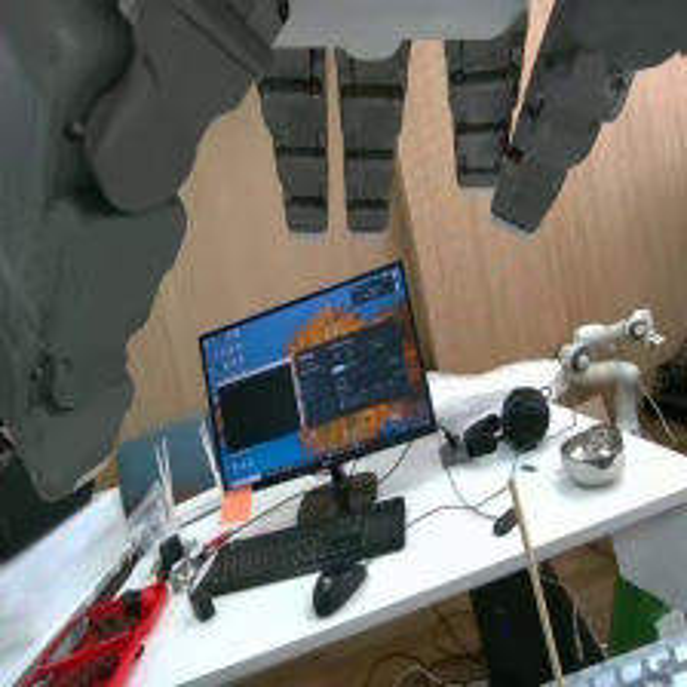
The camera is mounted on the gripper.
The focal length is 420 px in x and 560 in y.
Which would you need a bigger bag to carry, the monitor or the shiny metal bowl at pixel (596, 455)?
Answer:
the monitor
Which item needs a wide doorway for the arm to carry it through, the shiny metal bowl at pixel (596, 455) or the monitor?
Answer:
the monitor
